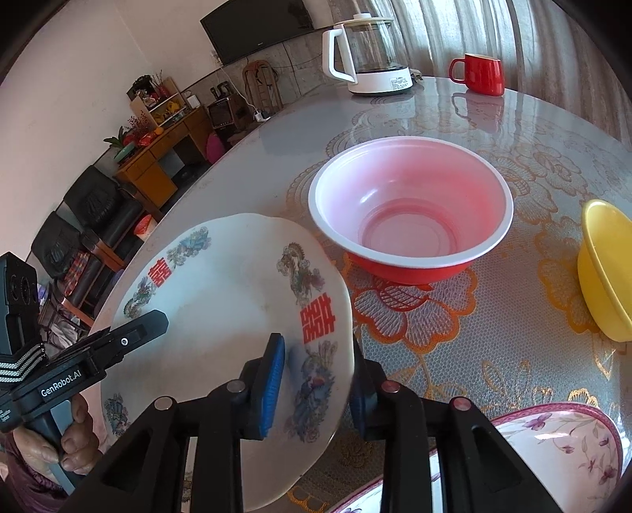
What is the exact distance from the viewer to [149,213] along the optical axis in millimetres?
1960

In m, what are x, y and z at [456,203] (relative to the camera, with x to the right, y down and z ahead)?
(0.098, -0.049, 0.136)

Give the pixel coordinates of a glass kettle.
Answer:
(367, 59)

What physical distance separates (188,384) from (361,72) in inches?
20.21

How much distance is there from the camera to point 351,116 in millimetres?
313

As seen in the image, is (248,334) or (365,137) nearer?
(248,334)

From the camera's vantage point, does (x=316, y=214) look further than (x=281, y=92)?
No

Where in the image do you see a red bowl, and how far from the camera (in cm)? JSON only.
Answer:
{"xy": [411, 205], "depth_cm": 16.3}

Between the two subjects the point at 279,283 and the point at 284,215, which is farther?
the point at 284,215

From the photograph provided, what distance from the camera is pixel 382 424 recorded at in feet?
0.218

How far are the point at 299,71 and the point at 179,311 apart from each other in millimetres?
2076

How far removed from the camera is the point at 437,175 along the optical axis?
140mm

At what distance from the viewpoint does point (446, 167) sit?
0.132m

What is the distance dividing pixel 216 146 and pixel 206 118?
0.440m

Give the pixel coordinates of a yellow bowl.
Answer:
(604, 272)

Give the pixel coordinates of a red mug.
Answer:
(479, 72)

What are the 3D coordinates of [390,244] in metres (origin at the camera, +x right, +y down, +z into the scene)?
(0.054, -0.021, 0.159)

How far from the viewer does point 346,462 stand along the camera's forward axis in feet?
0.313

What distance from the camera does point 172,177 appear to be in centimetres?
237.9

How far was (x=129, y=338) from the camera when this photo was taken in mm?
130

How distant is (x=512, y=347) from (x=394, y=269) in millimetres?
89

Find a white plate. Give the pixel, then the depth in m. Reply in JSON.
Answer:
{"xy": [221, 307], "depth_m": 0.164}
